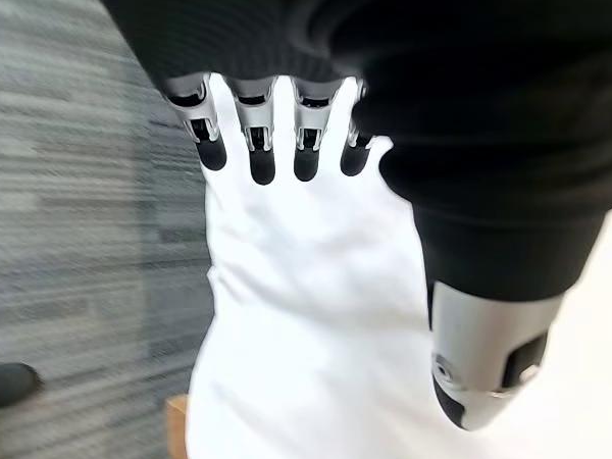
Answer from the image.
deeper object, point (x=181, y=312) vs point (x=438, y=312) ... Point (x=181, y=312).
depth at point (x=274, y=64) ... 7.5cm.
less depth (point (x=186, y=199) vs point (x=29, y=297)) ... Point (x=29, y=297).
point (x=438, y=312) to point (x=473, y=371) dist ... 1.6cm.
point (x=466, y=250) observed depth ... 6.5cm.
point (x=473, y=371) depth (from camera) ... 7.6cm.
